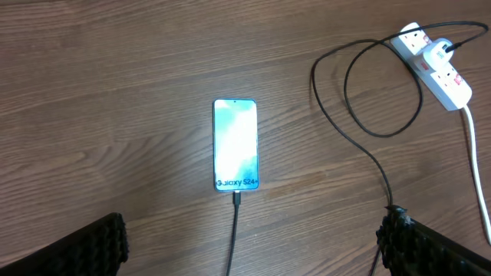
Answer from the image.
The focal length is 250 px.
**Measure longest side of the phone. (in millimeters) Tell me briefly.**
Lengthwise, the phone comes in at around 157 mm.

**Is the phone's width bigger than 160 mm? True or false?**
false

